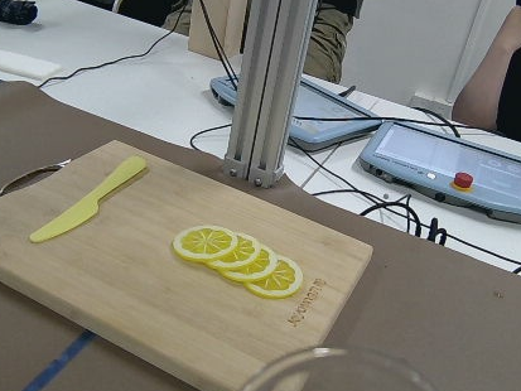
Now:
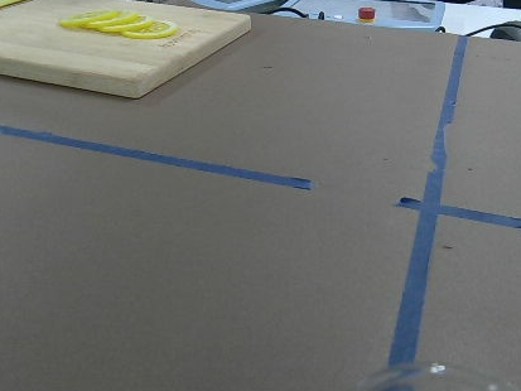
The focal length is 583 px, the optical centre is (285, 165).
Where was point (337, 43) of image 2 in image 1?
[467, 305]
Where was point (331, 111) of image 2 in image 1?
out of view
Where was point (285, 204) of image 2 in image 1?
out of view
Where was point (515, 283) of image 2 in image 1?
out of view
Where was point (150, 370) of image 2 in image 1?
out of view
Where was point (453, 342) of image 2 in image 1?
out of view
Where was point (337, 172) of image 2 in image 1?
out of view
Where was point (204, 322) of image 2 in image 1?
out of view
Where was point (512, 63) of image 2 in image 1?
out of view
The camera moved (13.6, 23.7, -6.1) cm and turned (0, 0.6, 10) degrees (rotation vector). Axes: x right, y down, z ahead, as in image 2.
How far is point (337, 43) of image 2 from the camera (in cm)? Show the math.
In image 1: (467, 305)
Lens distortion: small
With the camera's turn undone = (467, 305) rotated by (0, -0.6, -10) degrees = (482, 271)
Shift in y = 271 - 43 = 228 px
Pixels from centre = 271 - 165 = 106 px
Depth = (focal length × move down - pixels from centre × move ahead) / shift = (583 × 23.7 - 106 × (-6.1)) / 228 = (13817.1 - (-646.6)) / 228 = 14463.7 / 228 = 63.4 cm
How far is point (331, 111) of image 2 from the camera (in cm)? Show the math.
In image 1: out of view, so can't triangulate
Depth by eye ≈ 46.4 cm
